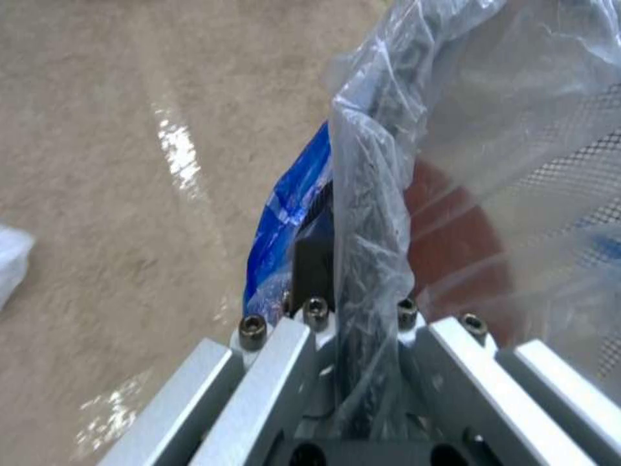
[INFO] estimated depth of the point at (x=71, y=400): 35.0 centimeters.
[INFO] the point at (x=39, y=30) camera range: 52.9 centimeters.
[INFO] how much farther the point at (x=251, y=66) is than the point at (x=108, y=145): 13.1 centimeters.
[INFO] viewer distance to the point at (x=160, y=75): 55.0 centimeters.
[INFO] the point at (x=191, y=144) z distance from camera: 51.1 centimeters.
